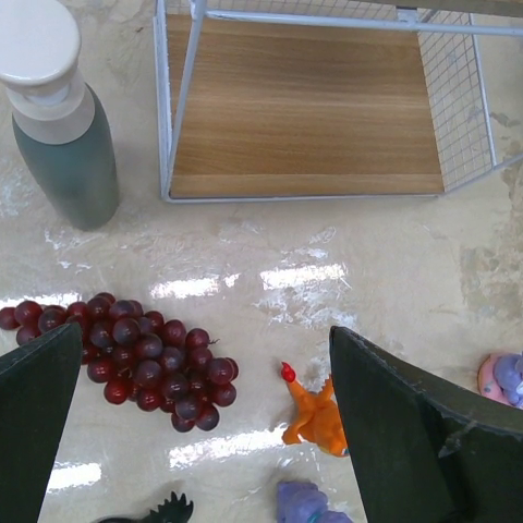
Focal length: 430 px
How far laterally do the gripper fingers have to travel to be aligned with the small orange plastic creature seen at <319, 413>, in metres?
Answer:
right by 0.089 m
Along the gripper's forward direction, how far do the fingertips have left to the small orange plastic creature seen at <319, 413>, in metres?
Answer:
0.067 m
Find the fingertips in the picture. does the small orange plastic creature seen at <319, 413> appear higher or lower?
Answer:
lower
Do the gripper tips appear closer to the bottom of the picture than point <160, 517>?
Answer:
no
